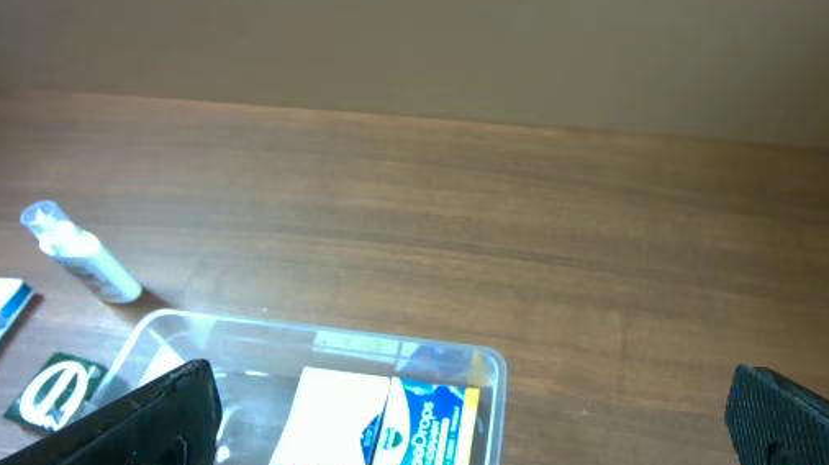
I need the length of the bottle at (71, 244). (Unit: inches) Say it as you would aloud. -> five inches
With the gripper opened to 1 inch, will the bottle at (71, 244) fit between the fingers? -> no
